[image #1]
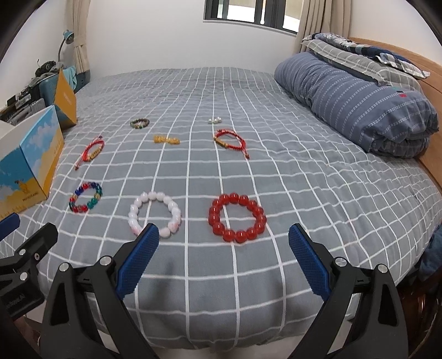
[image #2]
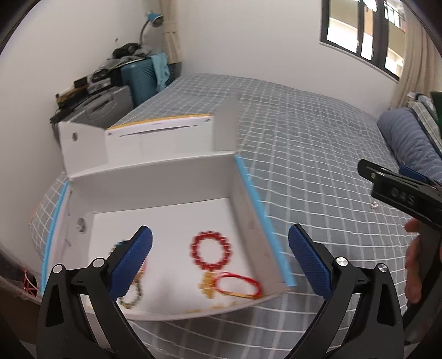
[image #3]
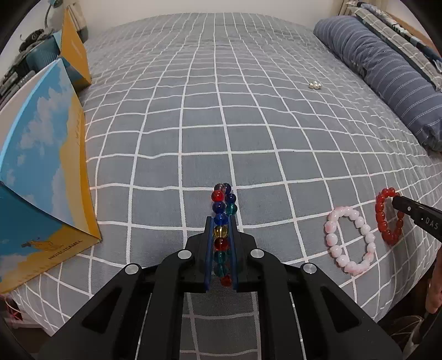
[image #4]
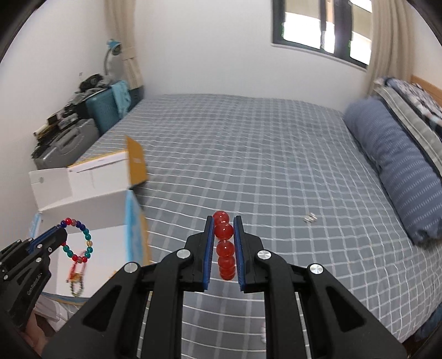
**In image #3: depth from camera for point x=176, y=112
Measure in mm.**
Around 199 mm.

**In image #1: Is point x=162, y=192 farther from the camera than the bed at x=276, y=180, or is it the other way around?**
The bed at x=276, y=180.

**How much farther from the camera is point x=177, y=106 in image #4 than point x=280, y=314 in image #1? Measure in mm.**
879 mm.

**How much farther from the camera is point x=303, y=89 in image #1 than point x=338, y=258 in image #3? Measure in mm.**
545 mm.

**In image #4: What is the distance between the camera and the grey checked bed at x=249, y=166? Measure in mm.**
Around 603 mm.

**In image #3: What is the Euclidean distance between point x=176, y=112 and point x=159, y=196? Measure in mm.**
Around 113 mm.

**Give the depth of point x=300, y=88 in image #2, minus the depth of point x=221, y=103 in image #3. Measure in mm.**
739 mm.

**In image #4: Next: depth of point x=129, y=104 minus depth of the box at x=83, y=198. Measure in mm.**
Around 717 mm.

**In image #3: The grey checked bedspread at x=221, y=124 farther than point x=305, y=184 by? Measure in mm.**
Around 31 mm.

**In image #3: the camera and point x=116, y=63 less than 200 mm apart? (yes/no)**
No.

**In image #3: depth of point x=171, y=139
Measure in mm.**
Around 177 mm.

